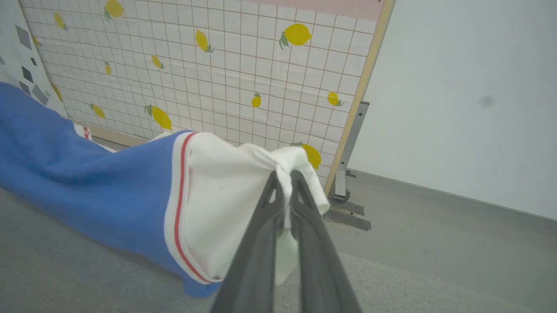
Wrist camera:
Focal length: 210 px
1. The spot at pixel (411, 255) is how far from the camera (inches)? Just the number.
24.1
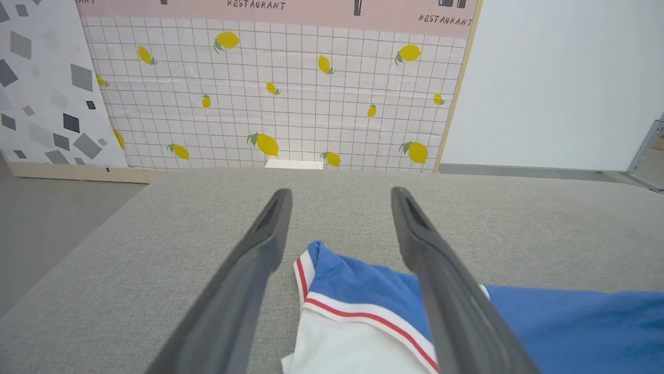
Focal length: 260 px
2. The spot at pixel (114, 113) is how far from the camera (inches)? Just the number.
33.4
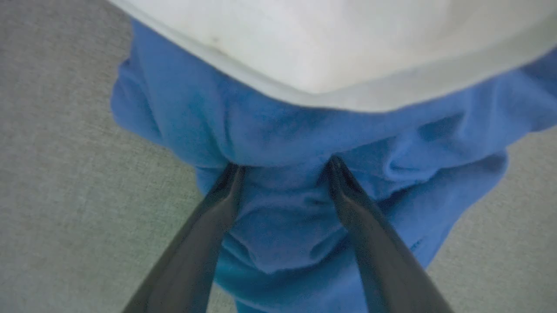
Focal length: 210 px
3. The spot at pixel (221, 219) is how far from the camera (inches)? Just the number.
3.1
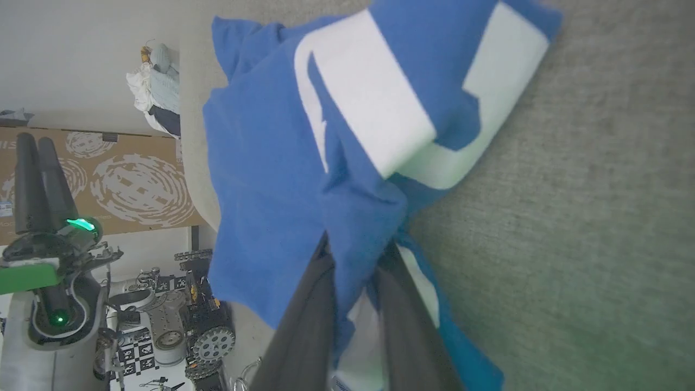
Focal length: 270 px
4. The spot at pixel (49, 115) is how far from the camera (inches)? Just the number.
46.8
